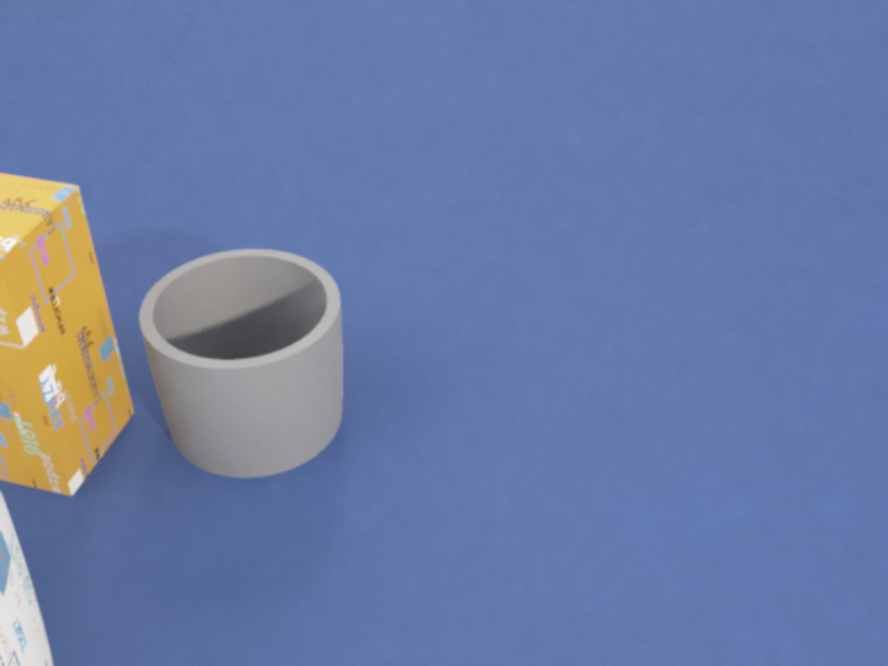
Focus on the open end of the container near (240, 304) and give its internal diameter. 5.5 centimeters
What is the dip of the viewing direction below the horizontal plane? 39°
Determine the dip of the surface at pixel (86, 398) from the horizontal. 90°
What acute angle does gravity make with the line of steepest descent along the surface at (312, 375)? 1°
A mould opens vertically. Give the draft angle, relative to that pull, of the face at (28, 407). 0°
